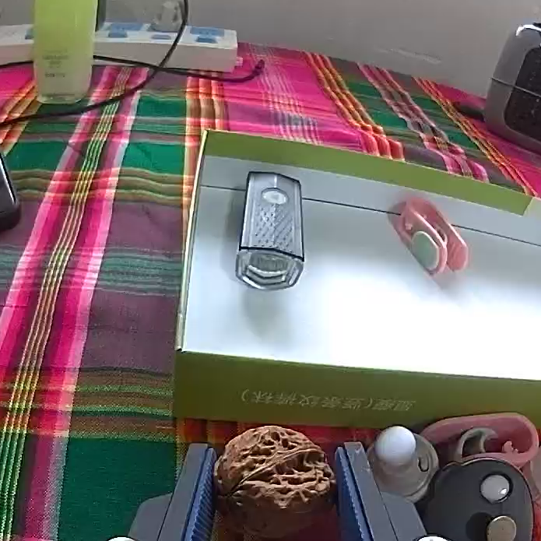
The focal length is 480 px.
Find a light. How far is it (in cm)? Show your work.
Location: (268, 229)
Edges: (241, 227), (302, 235)
Size in the image = √((302 - 241)² + (235 - 227)²) = 62 px
Real size ≈ 2.6 cm
Depth = focal length × real size / size in the image = 480 × 2.6 / 62 = 20.1 cm
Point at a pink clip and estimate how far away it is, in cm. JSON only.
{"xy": [428, 234], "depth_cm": 23.4}
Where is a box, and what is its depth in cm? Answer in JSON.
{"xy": [399, 406], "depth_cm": 15.7}
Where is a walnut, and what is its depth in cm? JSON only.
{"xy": [274, 481], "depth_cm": 10.5}
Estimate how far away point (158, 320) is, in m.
0.18
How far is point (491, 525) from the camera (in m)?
0.13
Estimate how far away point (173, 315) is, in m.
0.19
